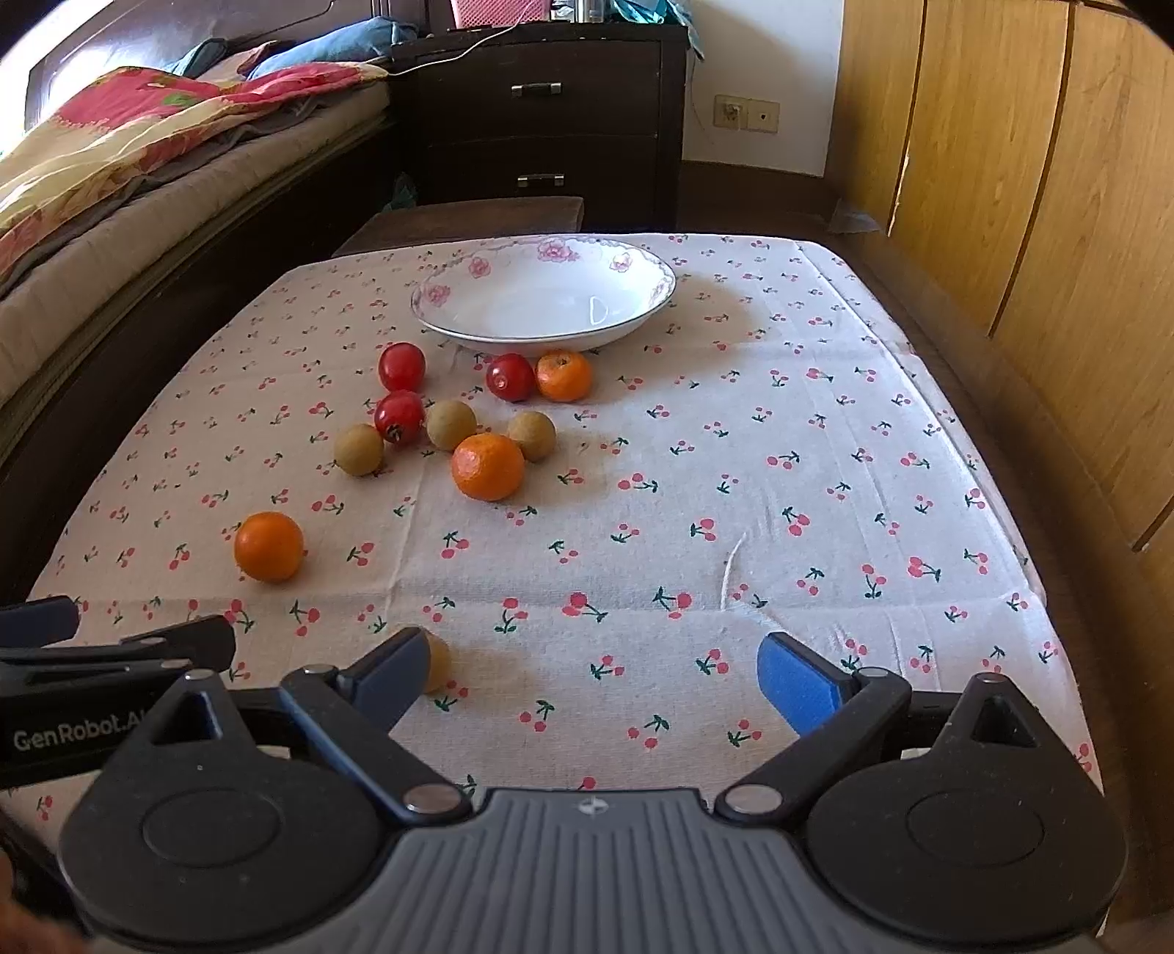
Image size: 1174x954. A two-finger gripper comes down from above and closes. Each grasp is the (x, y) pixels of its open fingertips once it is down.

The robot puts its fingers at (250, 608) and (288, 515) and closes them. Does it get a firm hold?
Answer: Yes

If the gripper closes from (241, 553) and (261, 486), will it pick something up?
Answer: No

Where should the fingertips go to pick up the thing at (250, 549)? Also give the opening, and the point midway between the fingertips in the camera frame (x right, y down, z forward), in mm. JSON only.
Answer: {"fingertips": [[226, 616], [316, 504]], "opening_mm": 75, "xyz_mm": [-153, 23, 229]}

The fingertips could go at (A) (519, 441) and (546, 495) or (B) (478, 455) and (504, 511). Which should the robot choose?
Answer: B

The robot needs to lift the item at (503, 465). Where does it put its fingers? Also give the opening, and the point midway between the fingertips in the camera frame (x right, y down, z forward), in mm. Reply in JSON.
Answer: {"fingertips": [[425, 488], [560, 473]], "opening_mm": 67, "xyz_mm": [-49, -14, 262]}

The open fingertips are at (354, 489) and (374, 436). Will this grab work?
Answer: Yes

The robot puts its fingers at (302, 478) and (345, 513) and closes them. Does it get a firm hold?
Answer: No

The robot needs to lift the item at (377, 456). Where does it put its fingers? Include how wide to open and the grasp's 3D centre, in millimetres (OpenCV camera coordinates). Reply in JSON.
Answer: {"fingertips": [[349, 505], [383, 423]], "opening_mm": 63, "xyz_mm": [-121, -26, 277]}

